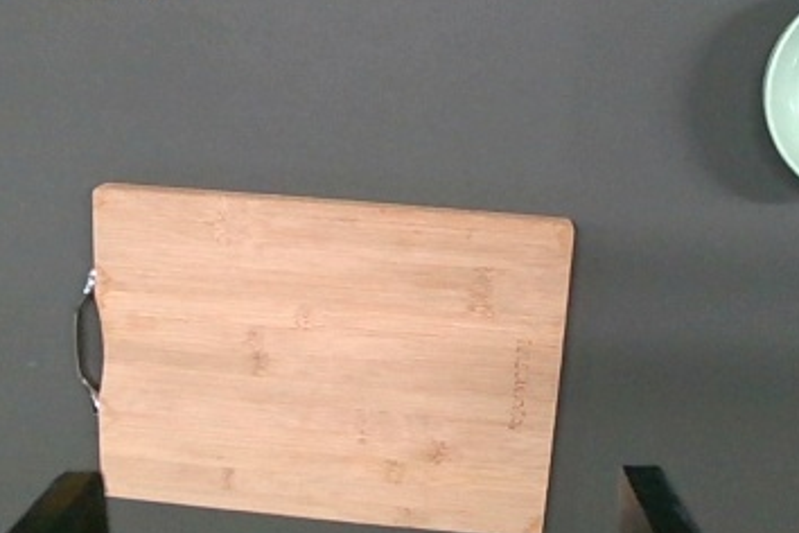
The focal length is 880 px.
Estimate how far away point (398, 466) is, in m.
0.629
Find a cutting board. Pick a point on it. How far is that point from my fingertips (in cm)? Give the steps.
Where the fingertips would meet: at (367, 525), depth ~ 16.4 cm
Cutting board: at (332, 360), depth ~ 61.5 cm
Ahead = object depth - fingertip depth = 61.5 - 16.4 = 45.1 cm
Right of the fingertips ~ -5.2 cm
Down from the fingertips ~ 5.4 cm
Total distance = sqrt(ahead**2 + right**2 + down**2) = sqrt(45.1**2 + (-5.2)**2 + 5.4**2) = 45.7 cm
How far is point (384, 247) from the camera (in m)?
0.595
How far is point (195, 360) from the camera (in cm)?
62.5
